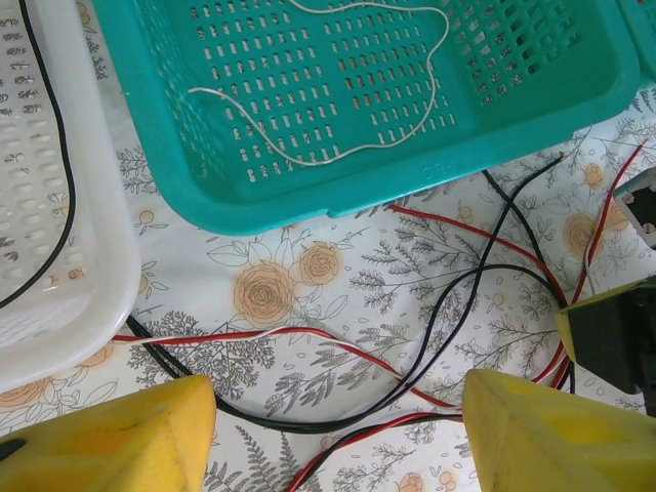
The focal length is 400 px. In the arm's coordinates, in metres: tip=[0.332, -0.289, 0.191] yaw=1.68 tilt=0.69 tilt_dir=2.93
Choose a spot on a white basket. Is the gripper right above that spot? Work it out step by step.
White basket: at (72, 325)
Going straight down, the gripper lands at: (272, 350)
Gap right in the image ≈ -0.082 m
Gap up in the image ≈ 0.017 m
Image right, in the arm's axes = (cos(yaw), sin(yaw)) = (cos(1.68), sin(1.68)) = (-0.109, 0.994)
Image up, in the arm's axes = (-sin(yaw), cos(yaw)) = (-0.994, -0.109)
Move = gap right · image right + gap up · image up = -0.082 · (-0.109, 0.994) + 0.017 · (-0.994, -0.109) = (-0.008, -0.083) m
New position = tip + move = (0.332, -0.289) + (-0.008, -0.083) = (0.324, -0.372) m
Distance to move = √((-0.008)² + (-0.083)²) = 0.083 m
Lined up (within 0.02 m)? 0.083 ≥ 0.02, so no
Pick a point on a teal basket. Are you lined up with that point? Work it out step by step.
Teal basket: at (529, 72)
Going straight down, the gripper lands at: (272, 350)
Gap right in the image ≈ 0.164 m
Gap up in the image ≈ 0.180 m
Image right, in the arm's axes = (cos(yaw), sin(yaw)) = (cos(1.68), sin(1.68)) = (-0.109, 0.994)
Image up, in the arm's axes = (-sin(yaw), cos(yaw)) = (-0.994, -0.109)
Move = gap right · image right + gap up · image up = 0.164 · (-0.109, 0.994) + 0.180 · (-0.994, -0.109) = (-0.197, 0.143) m
New position = tip + move = (0.332, -0.289) + (-0.197, 0.143) = (0.135, -0.146) m
Distance to move = √((-0.197)² + 0.143²) = 0.243 m
Lined up (within 0.02 m)? 0.243 ≥ 0.02, so no
